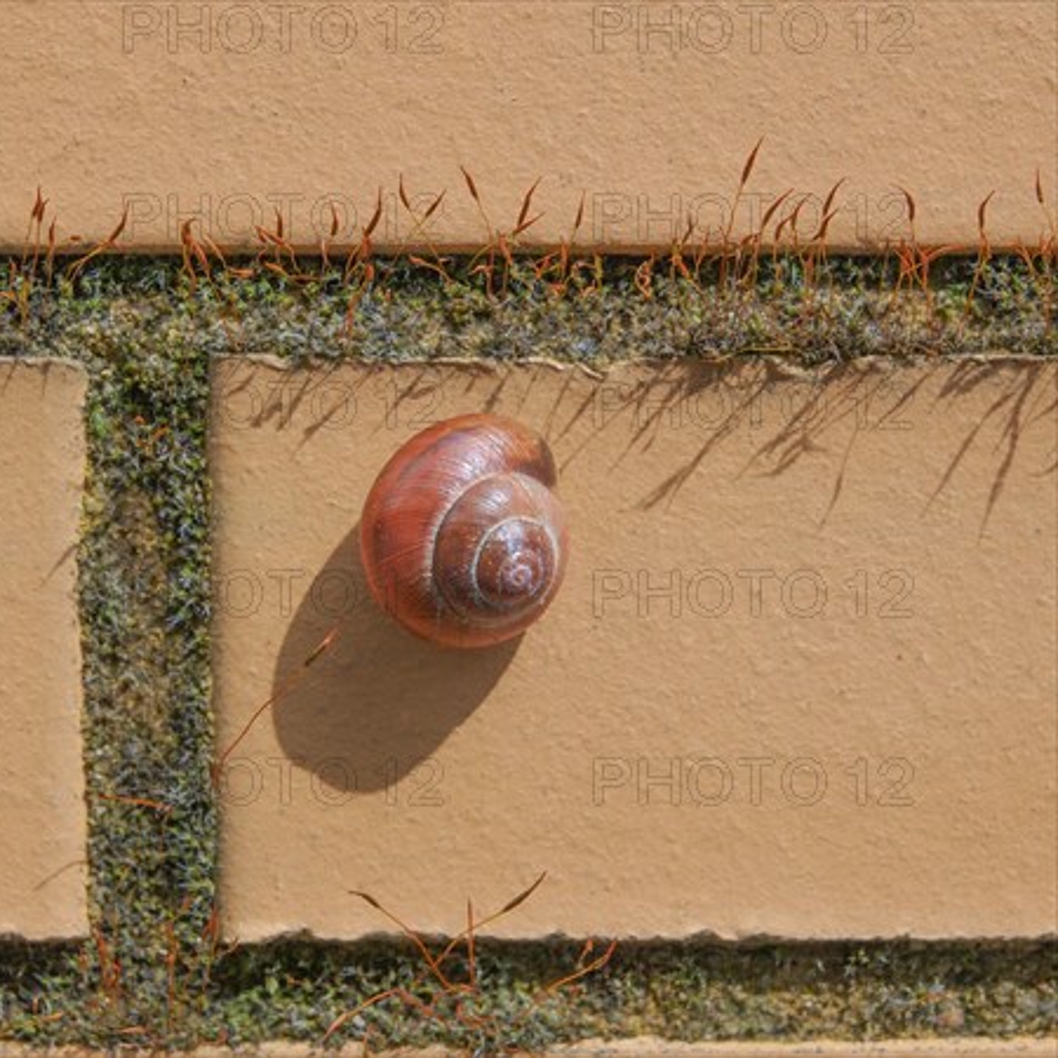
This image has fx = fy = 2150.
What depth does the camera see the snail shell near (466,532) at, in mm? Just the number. 211
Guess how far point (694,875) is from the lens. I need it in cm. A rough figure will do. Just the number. 22
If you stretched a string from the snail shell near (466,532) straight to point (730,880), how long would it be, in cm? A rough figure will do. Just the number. 5
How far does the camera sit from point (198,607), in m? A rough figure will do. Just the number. 0.22
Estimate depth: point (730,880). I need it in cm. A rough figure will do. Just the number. 22
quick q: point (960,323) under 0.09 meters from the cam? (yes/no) no
